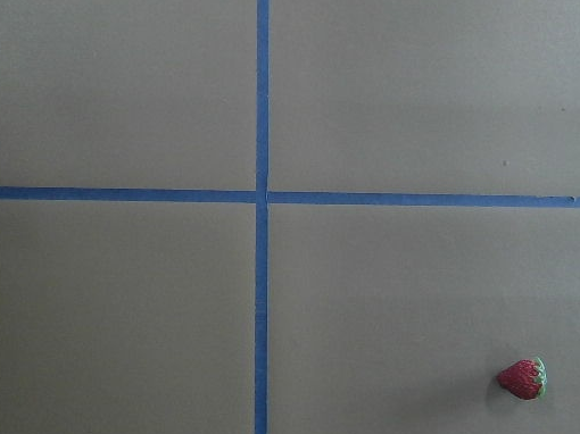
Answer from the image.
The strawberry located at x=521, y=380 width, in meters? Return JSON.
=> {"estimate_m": 0.039}
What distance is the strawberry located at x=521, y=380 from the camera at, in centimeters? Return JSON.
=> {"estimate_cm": 41.5}
